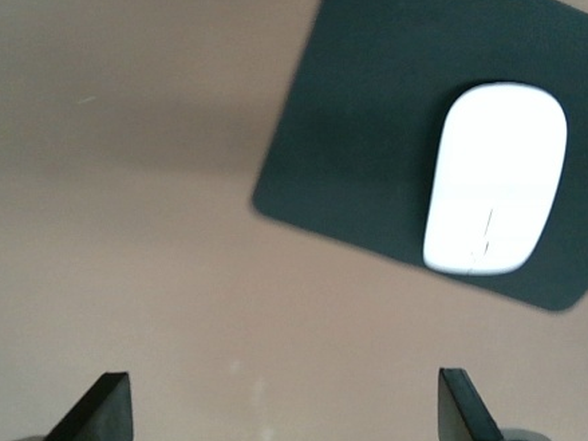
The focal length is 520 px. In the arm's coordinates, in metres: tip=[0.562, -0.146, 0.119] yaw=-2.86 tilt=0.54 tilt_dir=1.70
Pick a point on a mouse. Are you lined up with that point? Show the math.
Mouse: pixel (501, 146)
Going straight down, the gripper lands at: (320, 156)
Error right in the picture: about 0.086 m
Error up in the picture: about 0.019 m
Picture right, in the arm's axes = (cos(yaw), sin(yaw)) = (cos(-2.86), sin(-2.86)) = (-0.961, -0.278)
Picture up, in the arm's axes = (-sin(yaw), cos(yaw)) = (0.278, -0.961)
Move = error right * picture right + error up * picture up = 0.086 * (-0.961, -0.278) + 0.019 * (0.278, -0.961) = (-0.077, -0.042) m
Goal = tip + move = (0.562, -0.146) + (-0.077, -0.042) = (0.485, -0.188) m
Distance to move = sqrt((-0.077)^2 + (-0.042)^2) = 0.088 m
Lined up (within 0.02 m)? 0.088 >= 0.02, so no
